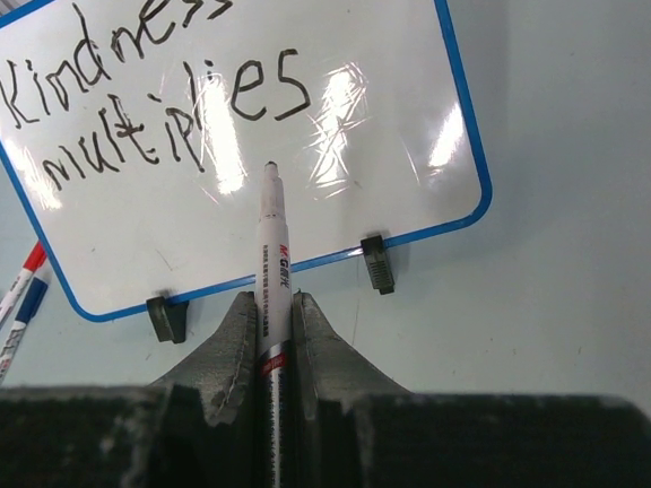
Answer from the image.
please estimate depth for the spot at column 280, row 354 4.4 inches, roughly.
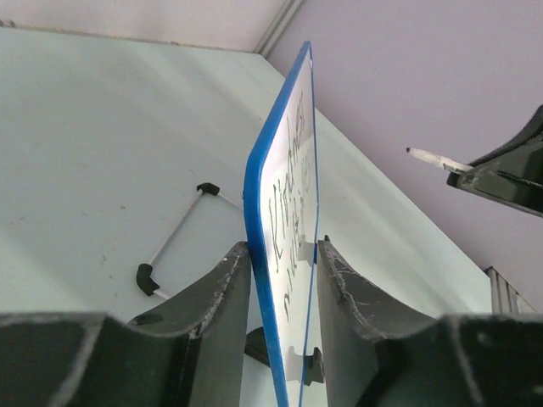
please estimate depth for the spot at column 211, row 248 13.8 inches, roughly.
